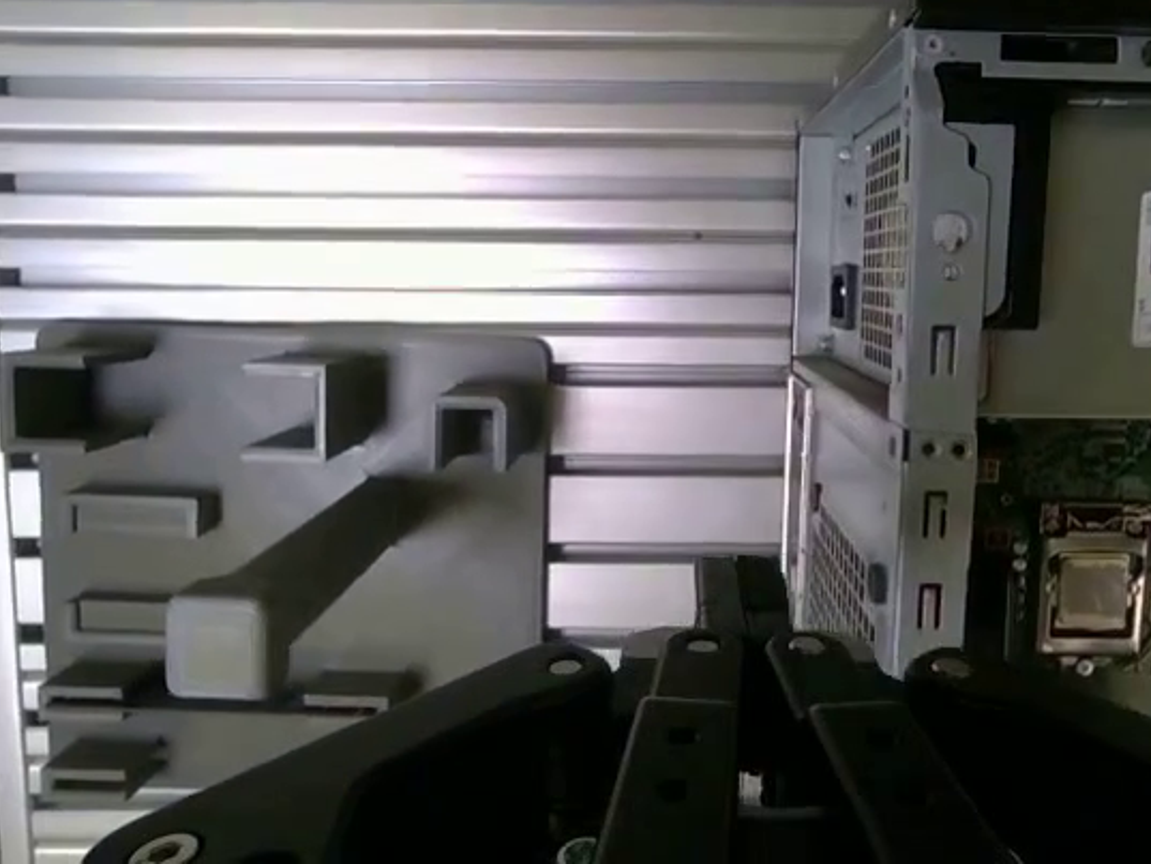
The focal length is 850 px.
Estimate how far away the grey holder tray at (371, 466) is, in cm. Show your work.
True size: about 21.6 cm
Edge pixels: (46, 562), (543, 562)
Apparent size = 543 - 46 = 497 px
Depth = focal length * true size / apparent size = 850 * 21.6 / 497 = 36.9 cm
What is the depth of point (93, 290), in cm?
36.0
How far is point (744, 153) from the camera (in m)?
0.353
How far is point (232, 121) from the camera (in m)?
0.352
